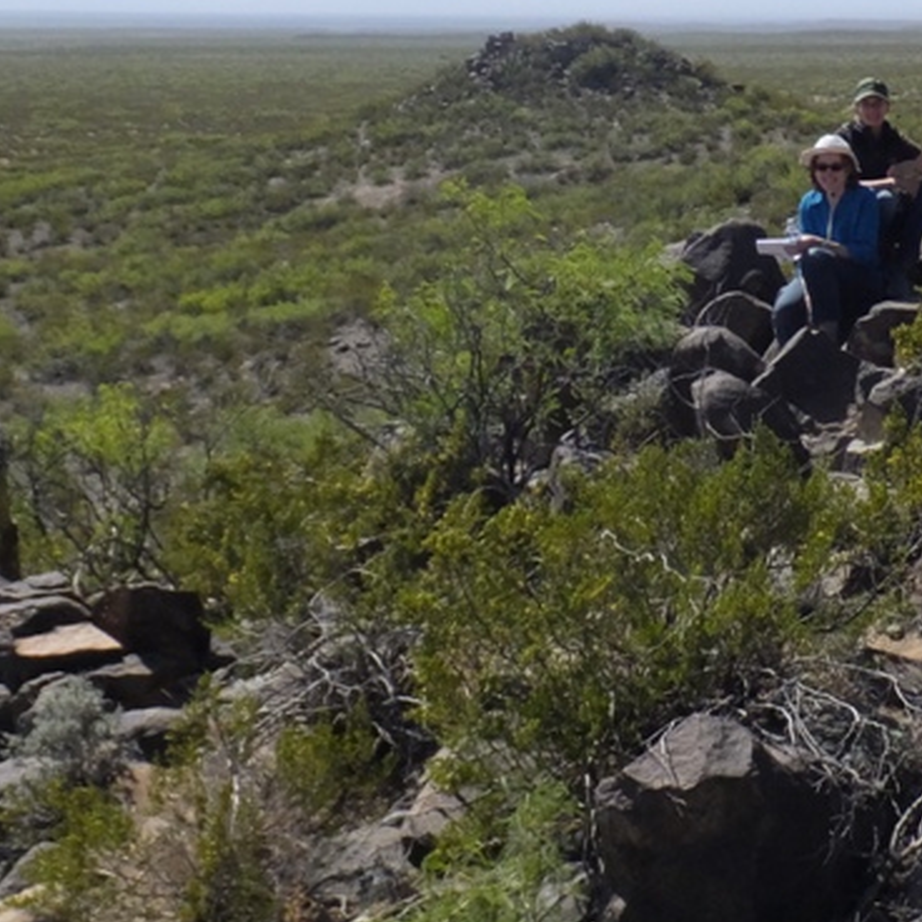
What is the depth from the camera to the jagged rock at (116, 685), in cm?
599.6
